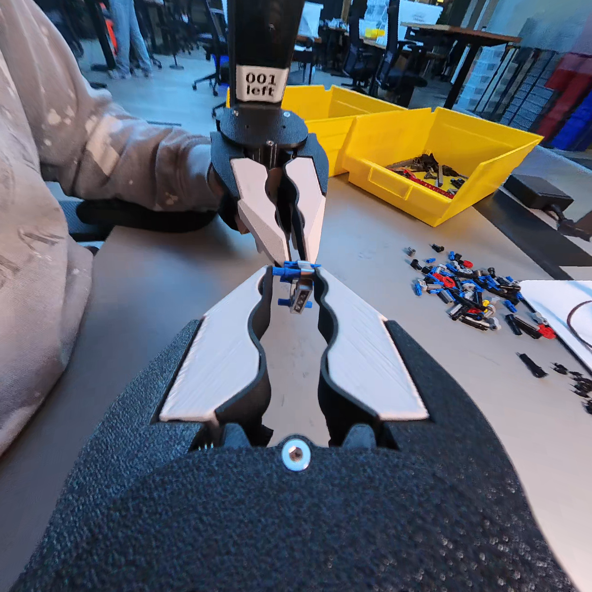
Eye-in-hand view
[request] What's the distance from my viewpoint to the spot at pixel (472, 47)?
[1] 137.1cm
[2] 247.4cm
[3] 76.0cm
[reply] 2
[request] Judging from the image, how far is the spot at pixel (78, 580) from the spot at pixel (112, 273)?
[1] 4.7cm
[2] 15.7cm
[3] 28.8cm
[4] 8.6cm
[reply] 3
[request] How far do you reckon the spot at pixel (88, 209) is from the spot at pixel (404, 141)?
[1] 176.1cm
[2] 121.6cm
[3] 84.0cm
[4] 58.0cm
[reply] 4
[request] Is it the case that the spot at pixel (96, 43) lies farther from the camera than the spot at pixel (78, 580)?
[1] No
[2] Yes
[reply] 2
[request] Could you tell me how far apart the spot at pixel (96, 43) and the spot at pixel (472, 47) really are?
[1] 513.3cm
[2] 919.5cm
[3] 1647.1cm
[reply] 1
[request] Of the two, the spot at pixel (88, 209) and the spot at pixel (581, 23), which one is farther back?
[1] the spot at pixel (88, 209)
[2] the spot at pixel (581, 23)
[reply] 2
[request] Figure out whether the spot at pixel (112, 273) or the spot at pixel (404, 141) is nearer the camera.
[1] the spot at pixel (404, 141)
[2] the spot at pixel (112, 273)
[reply] 2
